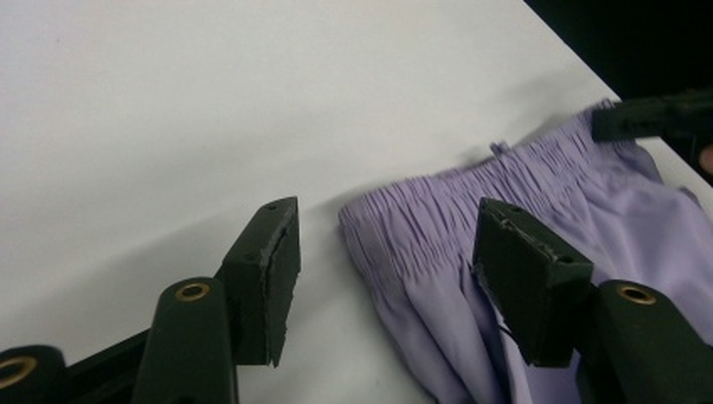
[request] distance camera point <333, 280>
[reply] roughly 14.9 centimetres
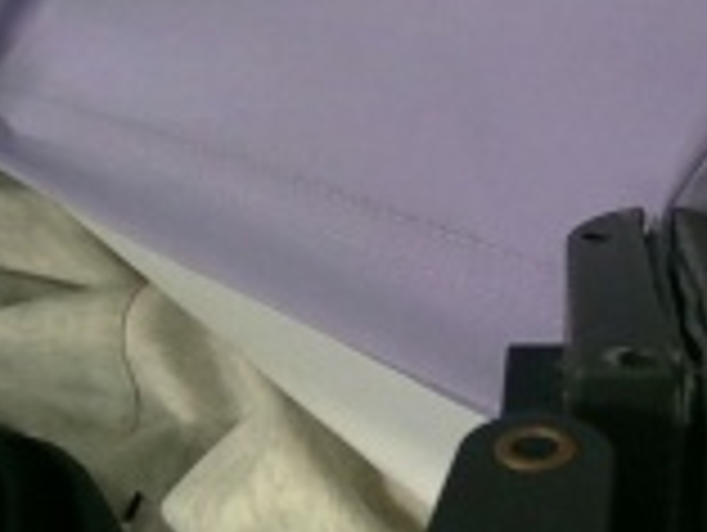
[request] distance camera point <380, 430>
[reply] roughly 16.7 centimetres
